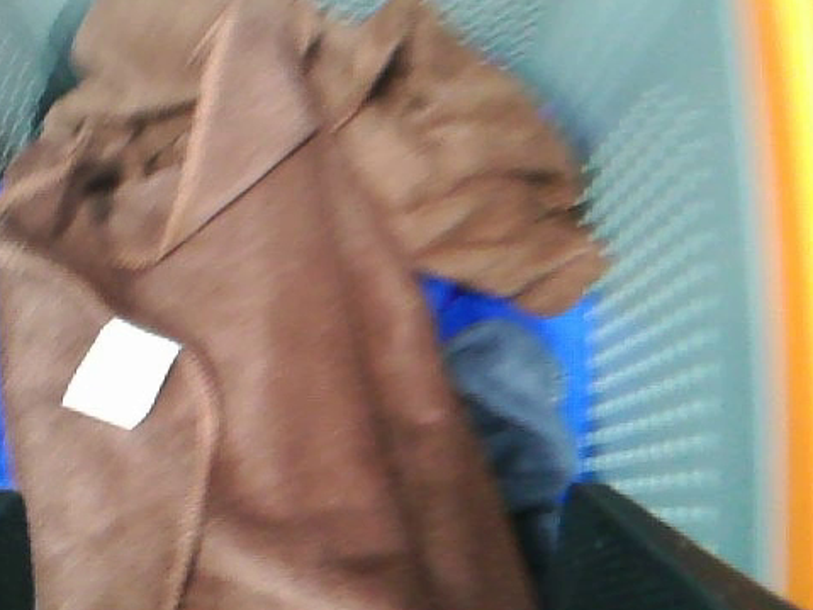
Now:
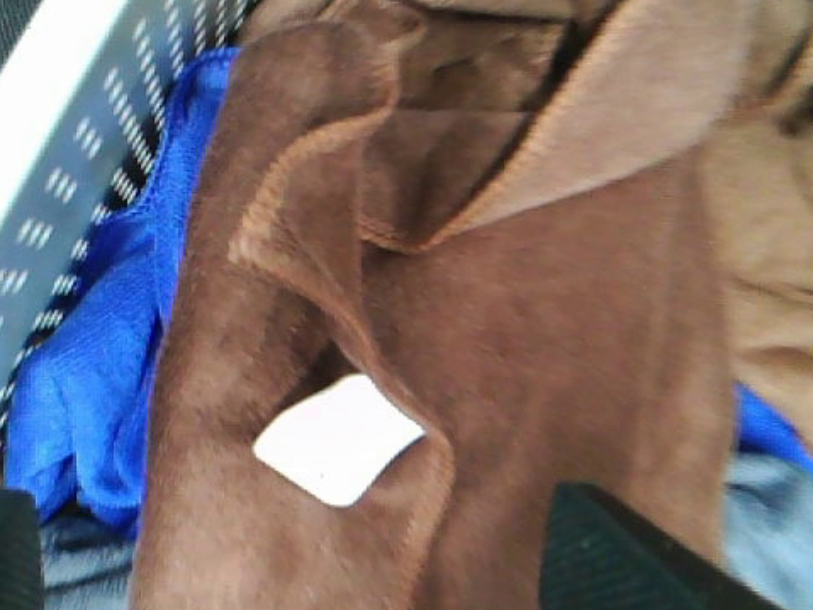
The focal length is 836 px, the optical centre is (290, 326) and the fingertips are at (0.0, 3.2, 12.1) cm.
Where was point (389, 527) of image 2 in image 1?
[185, 432]
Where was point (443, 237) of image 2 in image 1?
[168, 245]
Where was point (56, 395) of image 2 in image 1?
out of view
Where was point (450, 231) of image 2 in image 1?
[171, 241]
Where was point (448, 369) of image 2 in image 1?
[195, 318]
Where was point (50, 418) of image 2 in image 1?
out of view
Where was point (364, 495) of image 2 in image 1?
[152, 412]
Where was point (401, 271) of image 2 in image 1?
[151, 276]
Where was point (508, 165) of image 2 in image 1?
[183, 186]
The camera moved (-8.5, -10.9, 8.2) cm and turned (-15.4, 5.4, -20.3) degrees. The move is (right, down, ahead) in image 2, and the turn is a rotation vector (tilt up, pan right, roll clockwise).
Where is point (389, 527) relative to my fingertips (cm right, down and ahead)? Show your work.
In image 1: (185, 432)
Lens distortion: small
Without the rotation = (185, 432) rotated by (15.4, -5.4, 20.3) degrees = (113, 152)
Parallax in y = 152 - 527 = -375 px
Pixels from centre = 152 - 326 = -174 px
Depth = (focal length * move down - pixels from centre * move ahead) / parallax = (836 * (-10.9) - (-174) * 8.2) / (-375) = (-9112.4 - (-1426.8)) / (-375) = -7685.6 / (-375) = 20.5 cm
Right of the camera = (x - centre x) * depth / focal length = (389 - 290) * 20.5 / 836 = 2.4 cm
Down from the camera = (y - centre y) * depth / focal length = (527 - 326) * 20.5 / 836 = 4.9 cm
From the fingertips = (right, down, depth) - fingertips = (2.4, 4.9, 20.5) - (0.0, 3.2, 12.1) = (2.4, 1.7, 8.4) cm
Between the fingers? no
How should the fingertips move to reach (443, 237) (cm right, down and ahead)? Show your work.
In image 1: (168, 245)
Lens distortion: small
Without the rotation = (168, 245) rotated by (15.4, -5.4, 20.3) degrees = (157, -49)
Parallax in x = 157 - 443 = -286 px
Pixels from centre = 157 - 290 = -133 px
Depth = (focal length * move right - pixels from centre * move ahead) / parallax = (836 * (-8.5) - (-133) * 8.2) / (-286) = (-7106 - (-1090.6)) / (-286) = -6015.4 / (-286) = 21.0 cm
Right of the camera = (x - centre x) * depth / focal length = (443 - 290) * 21.0 / 836 = 3.8 cm
Down from the camera = (y - centre y) * depth / focal length = (237 - 326) * 21.0 / 836 = -2.2 cm
From the fingertips = (right, down, depth) - fingertips = (3.8, -2.2, 21.0) - (0.0, 3.2, 12.1) = (3.8, -5.4, 8.9) cm
Between the fingers? no
